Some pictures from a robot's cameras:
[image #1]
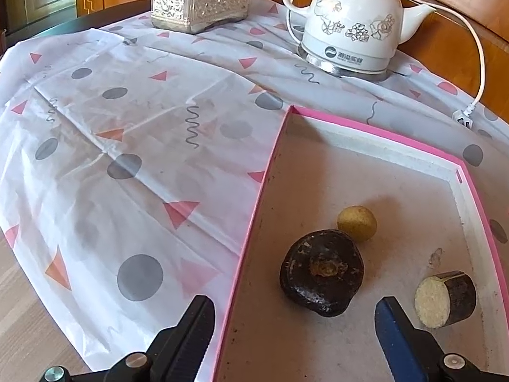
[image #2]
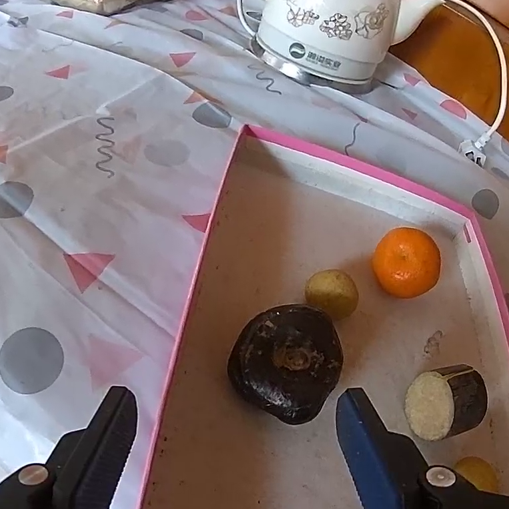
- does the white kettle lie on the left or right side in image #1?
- right
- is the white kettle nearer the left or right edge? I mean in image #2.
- right
